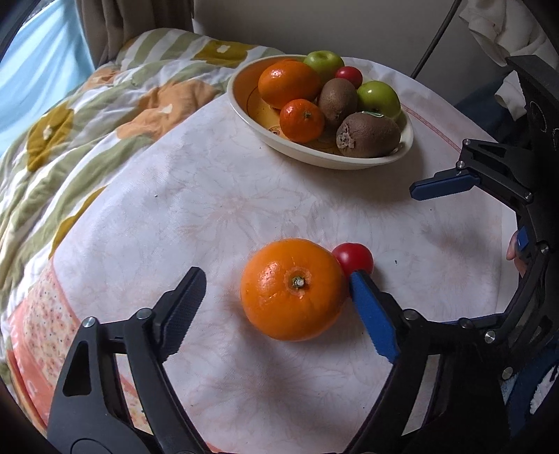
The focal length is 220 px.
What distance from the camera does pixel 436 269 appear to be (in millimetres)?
151

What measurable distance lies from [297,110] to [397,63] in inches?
29.03

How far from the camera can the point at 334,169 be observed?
185mm

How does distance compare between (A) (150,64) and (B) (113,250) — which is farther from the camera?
(A) (150,64)

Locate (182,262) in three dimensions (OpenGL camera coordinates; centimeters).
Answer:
(-6.5, -3.3, -13.4)

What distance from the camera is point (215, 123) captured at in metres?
0.196

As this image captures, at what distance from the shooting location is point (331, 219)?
16.2 centimetres

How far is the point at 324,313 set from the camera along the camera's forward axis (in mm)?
93

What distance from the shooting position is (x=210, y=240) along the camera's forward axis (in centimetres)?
14.3

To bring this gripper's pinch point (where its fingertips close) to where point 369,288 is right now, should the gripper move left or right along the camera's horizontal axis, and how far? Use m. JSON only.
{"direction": "right", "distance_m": 0.044}

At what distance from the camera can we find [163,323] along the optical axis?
0.223 feet

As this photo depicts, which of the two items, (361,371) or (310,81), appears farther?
(310,81)

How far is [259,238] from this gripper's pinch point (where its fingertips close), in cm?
2.8

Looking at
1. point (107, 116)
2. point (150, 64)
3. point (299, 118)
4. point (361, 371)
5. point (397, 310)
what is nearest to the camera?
point (397, 310)

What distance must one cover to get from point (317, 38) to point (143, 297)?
97.1cm

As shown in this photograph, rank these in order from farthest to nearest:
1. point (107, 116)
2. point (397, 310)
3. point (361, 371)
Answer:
point (107, 116) → point (361, 371) → point (397, 310)

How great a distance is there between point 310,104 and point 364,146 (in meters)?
0.057

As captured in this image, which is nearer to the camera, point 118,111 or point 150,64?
point 118,111

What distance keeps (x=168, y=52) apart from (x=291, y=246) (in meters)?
0.937

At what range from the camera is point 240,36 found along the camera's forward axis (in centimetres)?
80.5

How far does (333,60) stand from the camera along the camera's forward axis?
0.650 ft

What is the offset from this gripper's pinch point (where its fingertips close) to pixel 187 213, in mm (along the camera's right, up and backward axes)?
(-68, 35, -19)

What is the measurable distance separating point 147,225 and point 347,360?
0.173 m

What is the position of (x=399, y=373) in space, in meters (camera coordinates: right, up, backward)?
(0.038, -0.050, -0.045)

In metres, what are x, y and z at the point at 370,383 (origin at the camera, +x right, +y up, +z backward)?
(0.065, -0.120, -0.106)

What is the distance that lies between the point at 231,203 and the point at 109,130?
0.533 m

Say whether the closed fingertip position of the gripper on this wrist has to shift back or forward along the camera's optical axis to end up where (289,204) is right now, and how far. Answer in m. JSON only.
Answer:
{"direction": "forward", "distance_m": 0.032}
